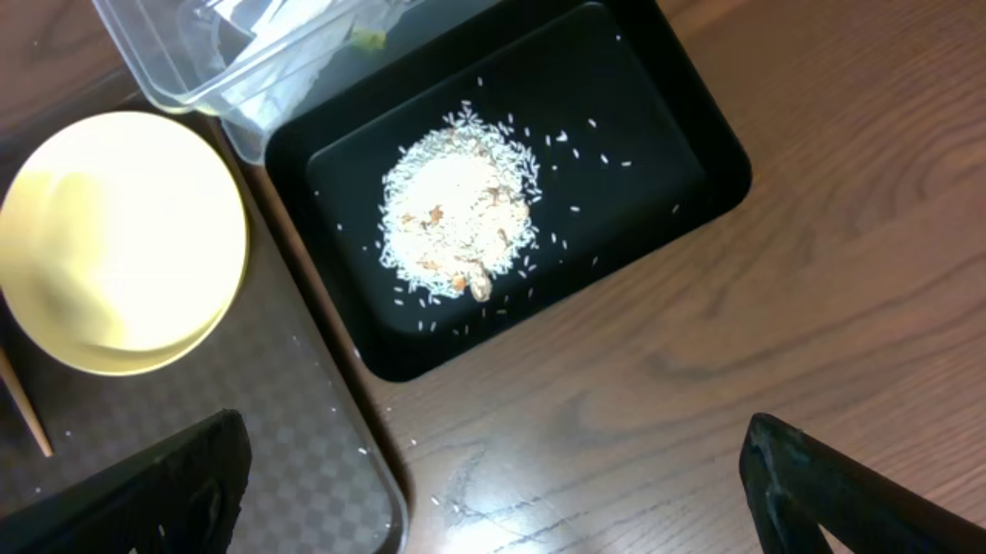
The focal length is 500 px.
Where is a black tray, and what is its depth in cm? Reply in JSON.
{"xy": [576, 60], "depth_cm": 35.1}
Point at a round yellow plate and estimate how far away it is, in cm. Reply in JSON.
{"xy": [125, 222], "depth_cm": 36.8}
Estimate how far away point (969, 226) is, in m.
0.329
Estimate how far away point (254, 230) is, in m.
0.361
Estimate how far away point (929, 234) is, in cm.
33.1
